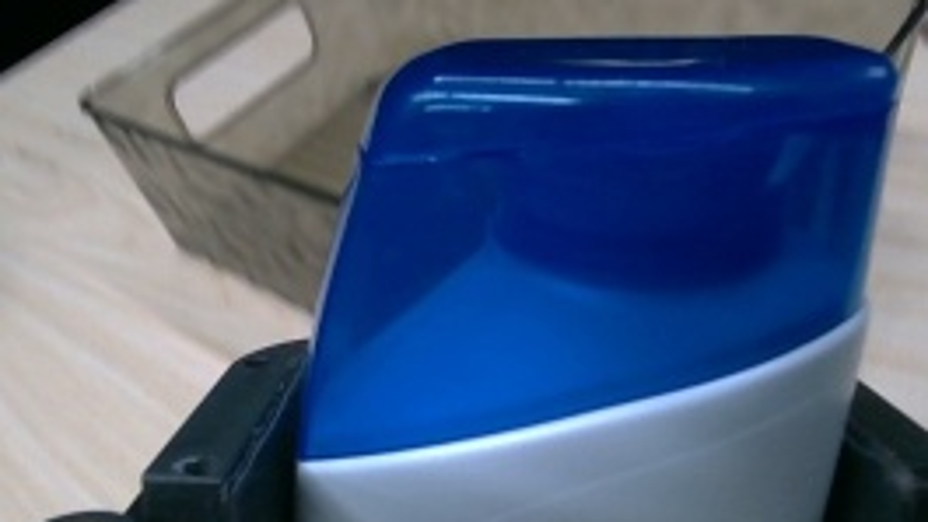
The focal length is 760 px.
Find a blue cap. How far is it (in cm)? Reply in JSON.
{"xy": [611, 194], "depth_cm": 6.3}
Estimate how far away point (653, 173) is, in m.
0.062
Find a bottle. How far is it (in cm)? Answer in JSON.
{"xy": [593, 320], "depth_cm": 6.6}
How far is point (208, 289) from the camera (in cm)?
32.8
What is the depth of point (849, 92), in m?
0.061
